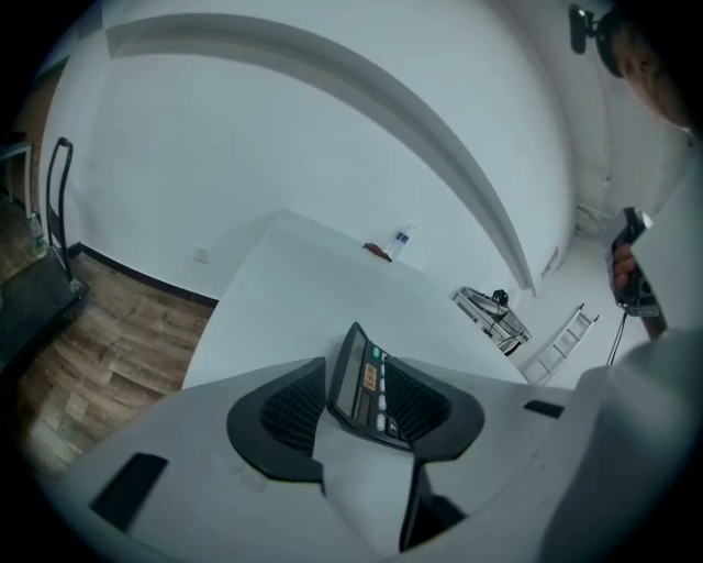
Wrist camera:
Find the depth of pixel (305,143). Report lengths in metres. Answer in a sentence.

The distance from the camera to pixel (305,143) comes out to 0.507 m.

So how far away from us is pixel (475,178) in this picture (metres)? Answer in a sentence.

The camera is separated from pixel (475,178) by 0.675 m.

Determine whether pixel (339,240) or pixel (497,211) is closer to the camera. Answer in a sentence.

Of pixel (339,240) and pixel (497,211), nearest the camera position is pixel (339,240).

